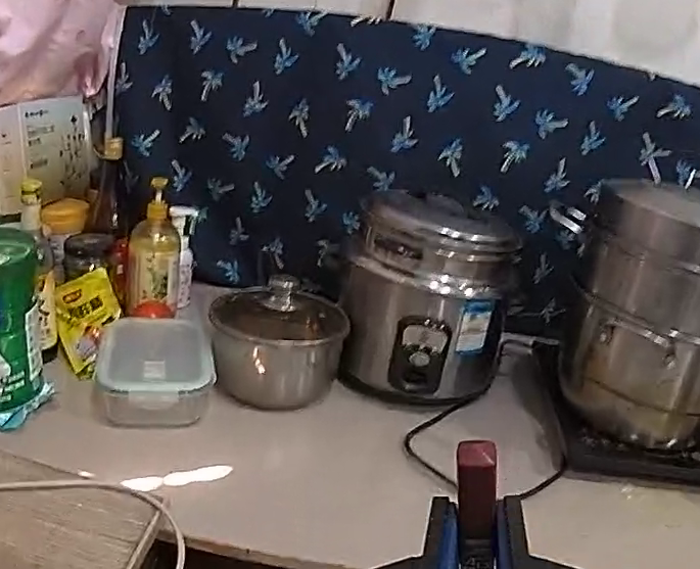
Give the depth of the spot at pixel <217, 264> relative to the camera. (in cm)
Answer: 116.7 centimetres
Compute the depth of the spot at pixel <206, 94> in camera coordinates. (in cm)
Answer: 105.4 centimetres
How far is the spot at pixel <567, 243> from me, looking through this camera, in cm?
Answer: 103.8 centimetres
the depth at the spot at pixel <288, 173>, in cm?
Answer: 109.1 centimetres
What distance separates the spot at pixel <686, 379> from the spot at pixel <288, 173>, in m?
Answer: 0.728 metres
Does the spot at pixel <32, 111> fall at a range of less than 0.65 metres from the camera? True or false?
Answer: False
